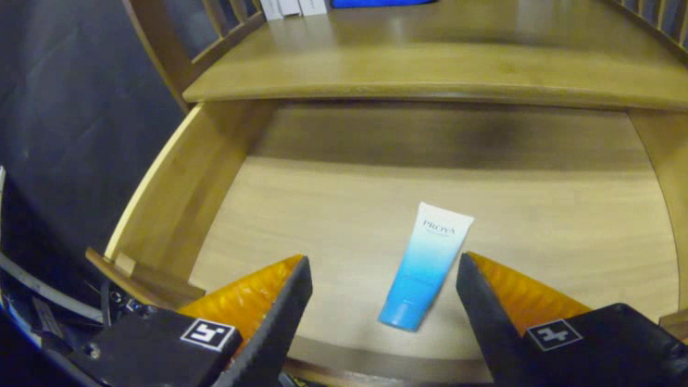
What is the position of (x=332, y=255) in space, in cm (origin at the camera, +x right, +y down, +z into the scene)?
(-1.1, 6.3, 25.9)

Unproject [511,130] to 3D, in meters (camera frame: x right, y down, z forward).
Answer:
(0.176, -0.072, 0.272)

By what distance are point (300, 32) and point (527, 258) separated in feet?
1.125

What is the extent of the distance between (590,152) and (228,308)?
1.081 ft

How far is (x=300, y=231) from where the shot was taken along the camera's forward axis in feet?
0.919

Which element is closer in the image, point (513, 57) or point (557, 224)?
point (513, 57)

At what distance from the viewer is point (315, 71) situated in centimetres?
21.9

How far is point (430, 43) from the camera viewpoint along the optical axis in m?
0.212

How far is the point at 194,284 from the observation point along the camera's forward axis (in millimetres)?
272

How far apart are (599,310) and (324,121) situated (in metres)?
0.351

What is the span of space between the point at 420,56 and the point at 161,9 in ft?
0.823

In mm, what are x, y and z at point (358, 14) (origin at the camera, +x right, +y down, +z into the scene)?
(10, -240, 291)

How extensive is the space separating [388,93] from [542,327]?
181 millimetres

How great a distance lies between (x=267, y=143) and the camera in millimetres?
363

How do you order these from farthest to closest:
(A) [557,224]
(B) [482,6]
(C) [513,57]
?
(B) [482,6], (A) [557,224], (C) [513,57]

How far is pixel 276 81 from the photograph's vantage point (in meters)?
0.222

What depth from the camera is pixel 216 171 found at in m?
0.310

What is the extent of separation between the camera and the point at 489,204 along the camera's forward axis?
0.238 m

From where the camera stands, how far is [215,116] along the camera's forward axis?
11.40 inches

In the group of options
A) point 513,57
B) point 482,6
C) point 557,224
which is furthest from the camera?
point 482,6

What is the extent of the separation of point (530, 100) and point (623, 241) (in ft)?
0.560

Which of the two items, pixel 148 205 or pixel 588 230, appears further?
pixel 148 205

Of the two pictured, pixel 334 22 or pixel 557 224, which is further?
pixel 334 22
